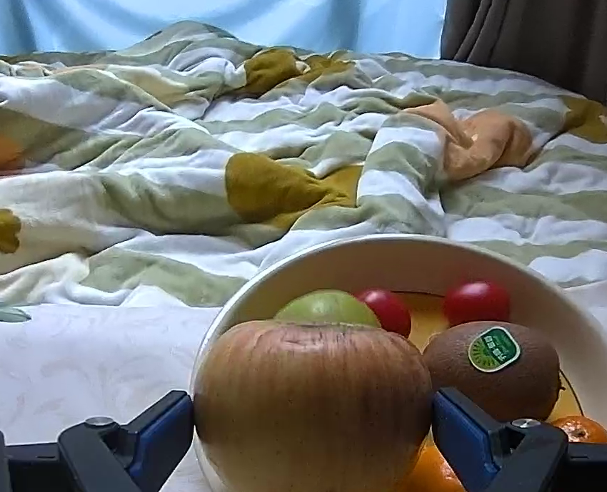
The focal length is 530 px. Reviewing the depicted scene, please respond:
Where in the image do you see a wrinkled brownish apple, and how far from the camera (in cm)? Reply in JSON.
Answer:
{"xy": [310, 419], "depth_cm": 11.7}

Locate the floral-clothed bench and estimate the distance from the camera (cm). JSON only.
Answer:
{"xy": [42, 387], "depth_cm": 23.6}

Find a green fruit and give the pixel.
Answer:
(328, 309)

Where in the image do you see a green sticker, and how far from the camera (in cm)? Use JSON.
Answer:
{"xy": [489, 363], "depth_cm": 20.1}

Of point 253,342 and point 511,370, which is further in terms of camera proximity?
point 511,370

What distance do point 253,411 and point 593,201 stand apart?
752 mm

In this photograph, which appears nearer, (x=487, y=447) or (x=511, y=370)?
(x=487, y=447)

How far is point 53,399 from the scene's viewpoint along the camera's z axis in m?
0.23

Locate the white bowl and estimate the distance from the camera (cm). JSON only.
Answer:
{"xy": [603, 354], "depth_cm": 22.3}

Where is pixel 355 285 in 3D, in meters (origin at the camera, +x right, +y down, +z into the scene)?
(0.027, 0.021, 0.279)

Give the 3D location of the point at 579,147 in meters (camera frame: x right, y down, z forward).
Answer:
(0.483, -0.180, 0.838)

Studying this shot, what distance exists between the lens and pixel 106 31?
1.29 metres

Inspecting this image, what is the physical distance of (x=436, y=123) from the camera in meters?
0.79

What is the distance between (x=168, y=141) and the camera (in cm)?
73.1

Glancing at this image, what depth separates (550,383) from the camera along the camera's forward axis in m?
0.20

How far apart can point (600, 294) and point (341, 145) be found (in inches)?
20.43

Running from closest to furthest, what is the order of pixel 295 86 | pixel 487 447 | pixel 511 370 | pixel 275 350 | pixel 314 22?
pixel 487 447 → pixel 275 350 → pixel 511 370 → pixel 295 86 → pixel 314 22

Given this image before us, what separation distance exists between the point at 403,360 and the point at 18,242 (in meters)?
0.58

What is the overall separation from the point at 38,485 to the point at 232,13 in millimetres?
1392

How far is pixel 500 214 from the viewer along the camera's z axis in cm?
70.9

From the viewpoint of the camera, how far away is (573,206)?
0.71 m

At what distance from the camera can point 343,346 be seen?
127mm
